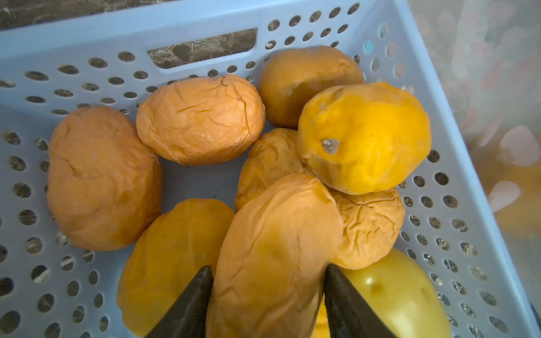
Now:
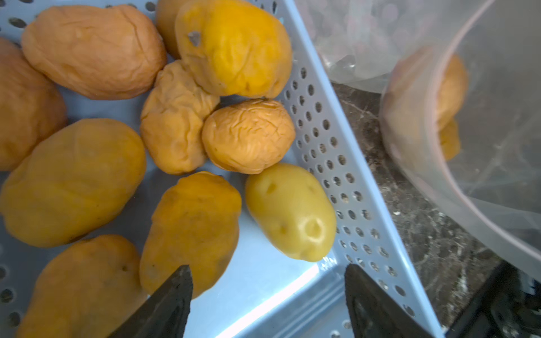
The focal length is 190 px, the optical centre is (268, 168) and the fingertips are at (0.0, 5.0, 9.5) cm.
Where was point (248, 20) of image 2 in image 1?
[401, 125]
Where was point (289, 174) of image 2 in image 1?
[398, 271]
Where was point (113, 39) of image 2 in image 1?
[223, 120]
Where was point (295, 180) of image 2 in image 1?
[406, 282]
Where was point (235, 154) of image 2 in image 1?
[349, 260]
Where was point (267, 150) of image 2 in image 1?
[381, 251]
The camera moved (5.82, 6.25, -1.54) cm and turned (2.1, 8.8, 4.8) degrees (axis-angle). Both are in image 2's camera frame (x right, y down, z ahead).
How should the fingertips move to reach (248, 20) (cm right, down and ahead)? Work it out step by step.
Match in image 1: (401, 125)
Lens distortion: small
With the camera's turn undone = (401, 125) rotated by (-2.1, -8.8, -4.8) degrees = (357, 127)
Shift in x = 357 - 248 = 109 px
Pixels from centre = 357 - 268 = 89 px
Depth = (focal length * move right - pixels from centre * move ahead) / shift = (190 * 5.82 - 89 * (-1.54)) / 109 = (1105.8 - (-137.06)) / 109 = 1242.86 / 109 = 11.4 cm
Right of the camera ≈ -1.2 cm
Down from the camera ≈ -8.3 cm
From the fingertips = (right, down, depth) - fingertips = (-1.2, -8.3, 11.4) - (0.0, 5.0, 9.5) = (-1.2, -13.3, 1.9) cm
Between the fingers? no
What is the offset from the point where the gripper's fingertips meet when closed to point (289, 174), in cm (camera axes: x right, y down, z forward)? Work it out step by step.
Match in image 1: (398, 271)
Lens distortion: small
With the camera's turn undone = (398, 271) rotated by (-2.1, -8.8, -4.8) degrees = (368, 261)
Shift in y = 261 - 174 = 87 px
Pixels from centre = 261 - 168 = 93 px
Depth = (focal length * move down - pixels from centre * move ahead) / shift = (190 * 6.25 - 93 * (-1.54)) / 87 = (1187.5 - (-143.22)) / 87 = 1330.72 / 87 = 15.3 cm
Right of the camera = (x - centre x) * depth / focal length = (289 - 268) * 15.3 / 190 = 1.7 cm
Down from the camera = (y - centre y) * depth / focal length = (174 - 168) * 15.3 / 190 = 0.5 cm
From the fingertips = (right, down, depth) - fingertips = (1.7, 0.5, 15.3) - (0.0, 5.0, 9.5) = (1.7, -4.5, 5.8) cm
Between the fingers? no
